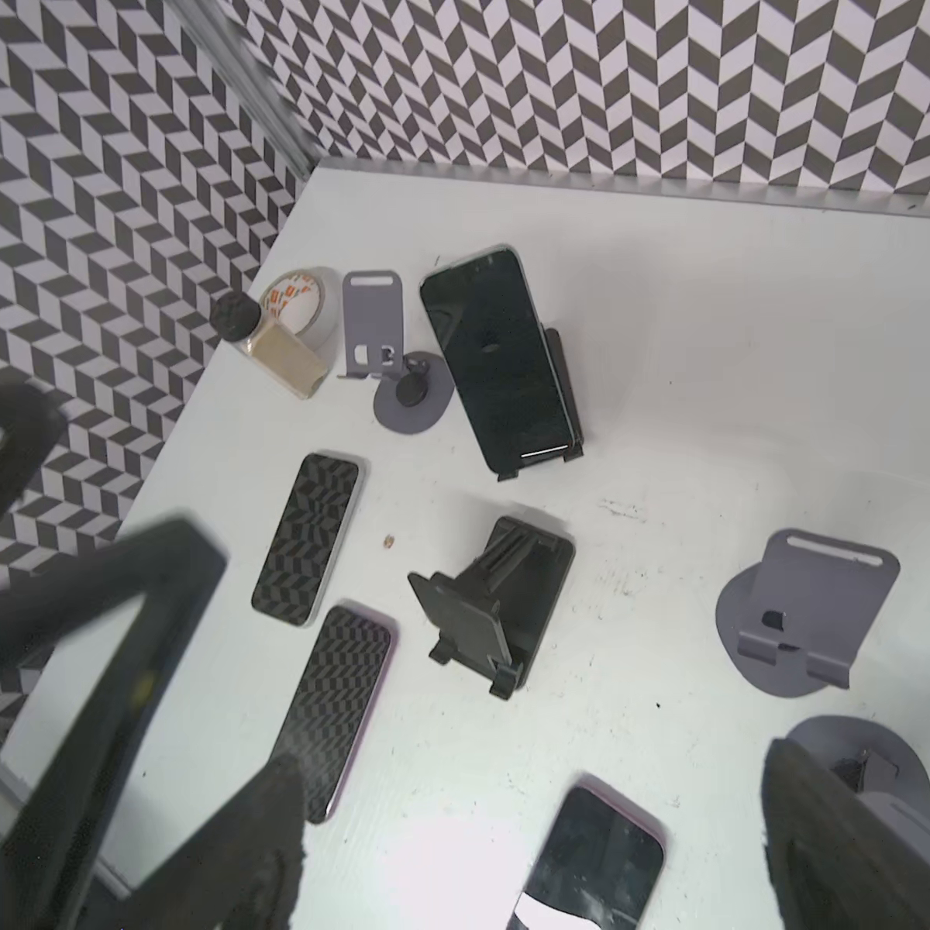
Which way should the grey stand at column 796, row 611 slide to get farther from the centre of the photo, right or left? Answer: Right
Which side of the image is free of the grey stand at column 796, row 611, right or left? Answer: Left
